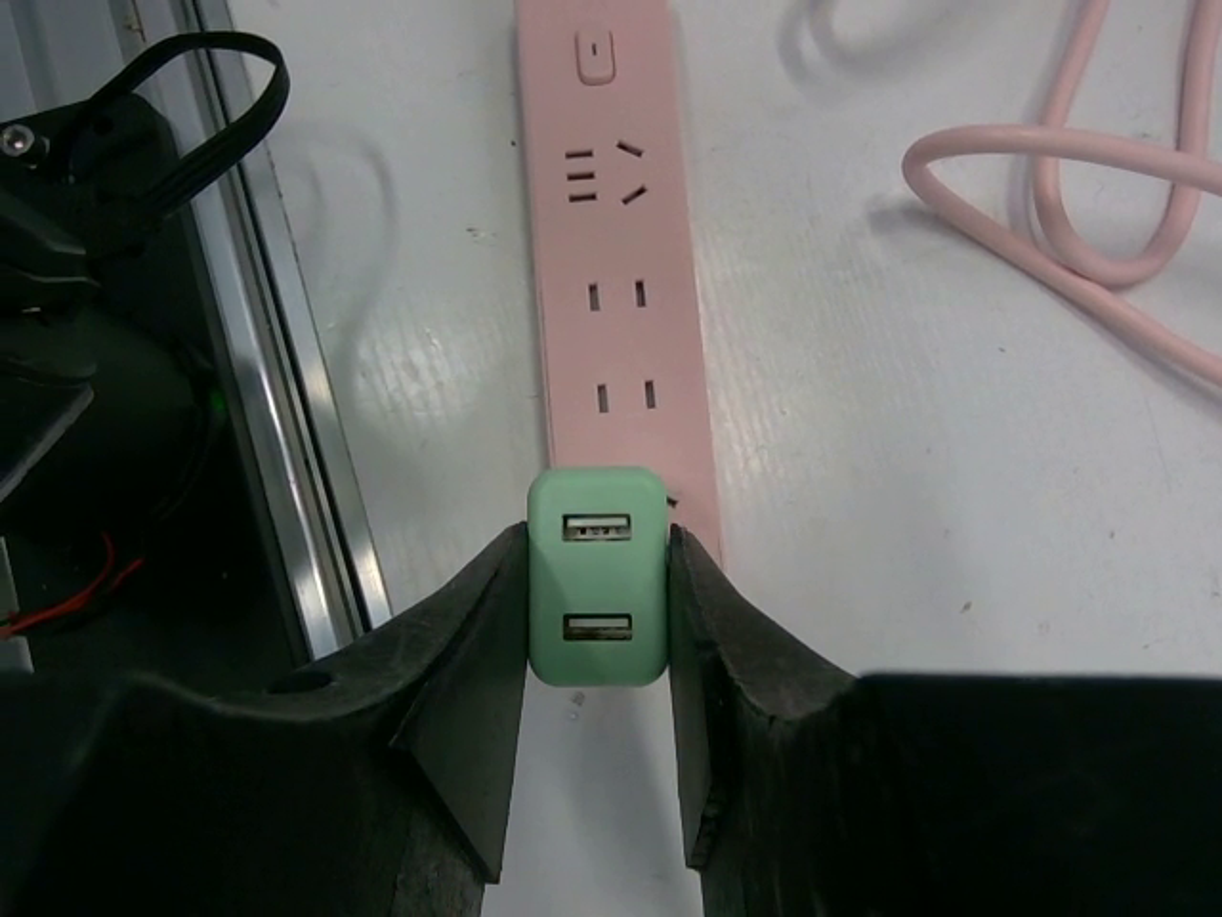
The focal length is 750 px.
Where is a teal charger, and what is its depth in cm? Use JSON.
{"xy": [596, 520], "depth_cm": 13.7}
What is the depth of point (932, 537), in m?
0.226
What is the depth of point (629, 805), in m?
0.049
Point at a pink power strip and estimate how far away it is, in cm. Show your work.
Position in the image: (596, 58)
Edges: (537, 286), (691, 272)
Span in the image = sqrt((691 - 537)**2 + (286 - 272)**2) = 155 px
True span ~ 4.2 cm
Depth = focal length * true span / span in the image = 750 * 4.2 / 155 = 20.3 cm
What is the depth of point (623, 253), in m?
0.206
